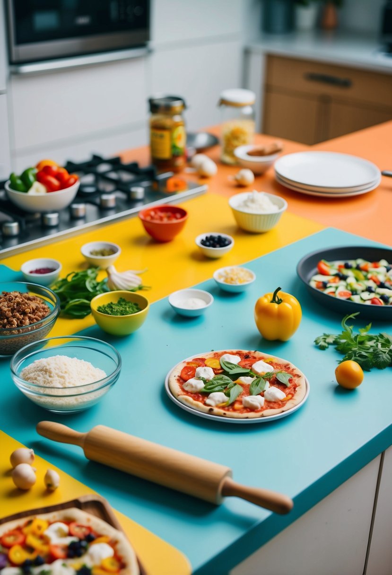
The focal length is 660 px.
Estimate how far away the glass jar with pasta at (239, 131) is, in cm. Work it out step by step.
Endpoints: (235, 88), (235, 164)
Physical size ≈ 27.5 cm
Apparent size = 164 − 88 = 76 px
Distance from the camera = focal length × physical size / apparent size = 660 × 27.5 / 76 = 238.8 cm
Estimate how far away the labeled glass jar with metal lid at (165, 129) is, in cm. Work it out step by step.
Endpoints: (166, 96), (168, 171)
Physical size ≈ 25.4 cm
Apparent size = √((168 − 166)² + (171 − 96)²) = 75 px
Distance from the camera = focal length × physical size / apparent size = 660 × 25.4 / 75 = 223.5 cm
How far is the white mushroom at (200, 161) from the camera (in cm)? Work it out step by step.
Endpoints: (191, 166), (204, 154)
Physical size ≈ 6.2 cm
Apparent size = √((204 − 191)² + (166 − 154)²) = 18 px
Distance from the camera = focal length × physical size / apparent size = 660 × 6.2 / 18 = 227.3 cm
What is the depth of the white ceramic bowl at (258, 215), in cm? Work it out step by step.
Endpoints: (228, 205), (287, 205)
Physical size ≈ 16.6 cm
Apparent size = 287 − 228 = 59 px
Distance from the camera = focal length × physical size / apparent size = 660 × 16.6 / 59 = 185.7 cm
